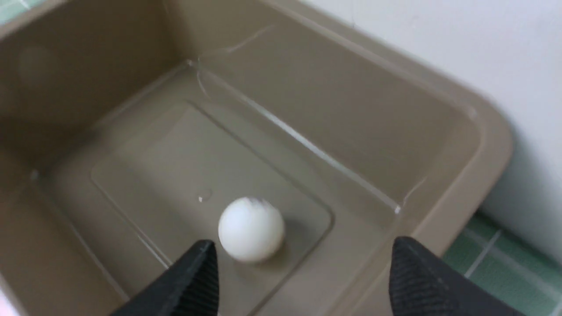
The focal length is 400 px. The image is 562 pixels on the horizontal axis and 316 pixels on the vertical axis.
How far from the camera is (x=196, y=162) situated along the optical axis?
0.297m

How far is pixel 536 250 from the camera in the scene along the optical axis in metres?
0.245

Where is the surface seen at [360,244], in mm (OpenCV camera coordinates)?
(45, 50, 254)

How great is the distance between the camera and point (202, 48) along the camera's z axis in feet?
1.125

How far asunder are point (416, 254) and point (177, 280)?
0.193 ft

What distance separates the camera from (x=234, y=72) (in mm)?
330

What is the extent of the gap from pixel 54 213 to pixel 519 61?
30.0 centimetres

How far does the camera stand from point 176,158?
0.985 ft

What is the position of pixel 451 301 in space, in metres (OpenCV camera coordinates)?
(0.033, 0.028, 0.081)

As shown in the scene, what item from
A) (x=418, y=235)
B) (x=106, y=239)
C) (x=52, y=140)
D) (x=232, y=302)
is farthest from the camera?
(x=52, y=140)

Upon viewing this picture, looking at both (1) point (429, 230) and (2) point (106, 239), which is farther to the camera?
(2) point (106, 239)

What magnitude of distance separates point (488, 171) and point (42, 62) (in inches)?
11.48

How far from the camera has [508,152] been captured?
17.9 cm

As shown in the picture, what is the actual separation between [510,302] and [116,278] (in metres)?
0.239

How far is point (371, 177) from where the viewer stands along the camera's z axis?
27.7 centimetres

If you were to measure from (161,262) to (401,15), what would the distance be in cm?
21.0

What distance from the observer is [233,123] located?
314 mm

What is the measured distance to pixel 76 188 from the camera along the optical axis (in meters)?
0.293

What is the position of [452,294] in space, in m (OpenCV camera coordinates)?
(0.034, 0.027, 0.084)

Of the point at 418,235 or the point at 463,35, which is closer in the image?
the point at 418,235

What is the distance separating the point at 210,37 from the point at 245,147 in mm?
101

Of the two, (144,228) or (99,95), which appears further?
(99,95)

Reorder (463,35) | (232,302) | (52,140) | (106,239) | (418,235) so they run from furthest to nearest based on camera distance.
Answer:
(52,140) → (106,239) → (232,302) → (463,35) → (418,235)
